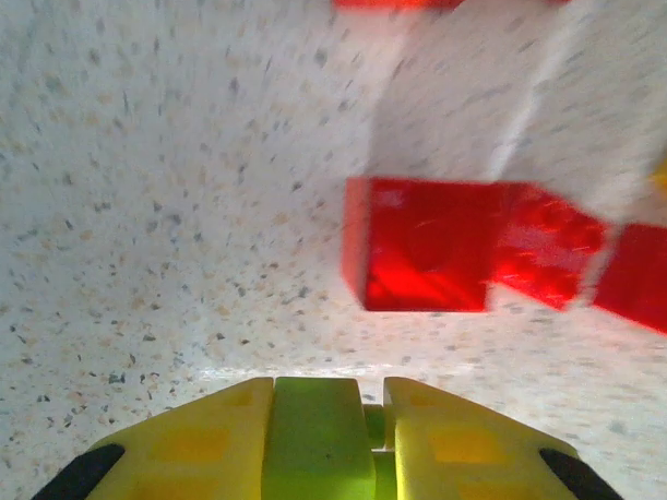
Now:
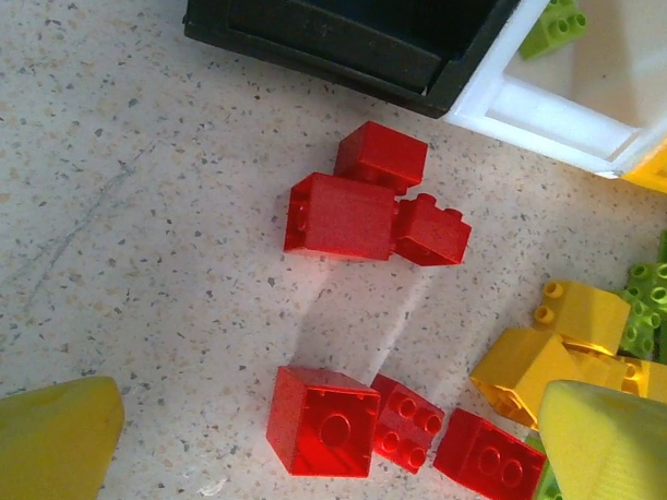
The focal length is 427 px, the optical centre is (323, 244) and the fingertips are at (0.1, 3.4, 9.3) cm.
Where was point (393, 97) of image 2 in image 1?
out of view
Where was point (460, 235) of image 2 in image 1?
out of view
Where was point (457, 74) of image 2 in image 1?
out of view
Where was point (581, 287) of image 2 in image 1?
out of view
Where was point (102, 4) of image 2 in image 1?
out of view
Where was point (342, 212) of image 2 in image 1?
out of view
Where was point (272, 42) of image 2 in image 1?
out of view
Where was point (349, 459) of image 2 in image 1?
[455, 287]
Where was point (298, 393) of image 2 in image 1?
[366, 196]
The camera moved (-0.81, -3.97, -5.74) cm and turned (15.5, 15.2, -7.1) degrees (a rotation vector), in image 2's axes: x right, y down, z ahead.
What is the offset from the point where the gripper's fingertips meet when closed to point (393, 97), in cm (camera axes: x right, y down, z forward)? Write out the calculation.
In image 1: out of view, so can't triangulate
Depth ≈ 19.1 cm
Right of the camera = (x - centre x) · depth / focal length = (393 - 323) · 19.1 / 427 = 3.1 cm
Down from the camera = (y - centre y) · depth / focal length = (97 - 244) · 19.1 / 427 = -6.6 cm
Offset = (right, down, depth) - fingertips = (3.1, -6.6, 19.1) - (0.1, 3.4, 9.3) = (3.0, -10.0, 9.8) cm
Between the fingers? no
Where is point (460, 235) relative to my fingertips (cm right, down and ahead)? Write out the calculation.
In image 1: out of view, so can't triangulate
Depth ≈ 19.5 cm
Right of the camera = (x - centre x) · depth / focal length = (460 - 323) · 19.5 / 427 = 6.3 cm
Down from the camera = (y - centre y) · depth / focal length = (235 - 244) · 19.5 / 427 = -0.4 cm
Offset = (right, down, depth) - fingertips = (6.3, -0.4, 19.5) - (0.1, 3.4, 9.3) = (6.2, -3.8, 10.2) cm
Between the fingers? no
